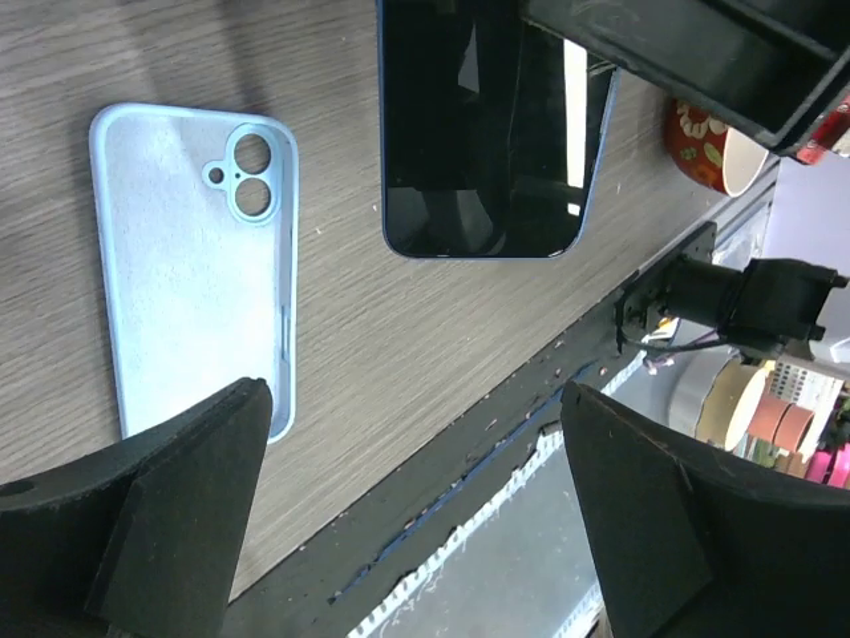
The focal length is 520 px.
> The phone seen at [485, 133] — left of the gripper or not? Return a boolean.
false
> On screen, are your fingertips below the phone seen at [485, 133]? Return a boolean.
true
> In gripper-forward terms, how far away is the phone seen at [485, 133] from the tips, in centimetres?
6.1
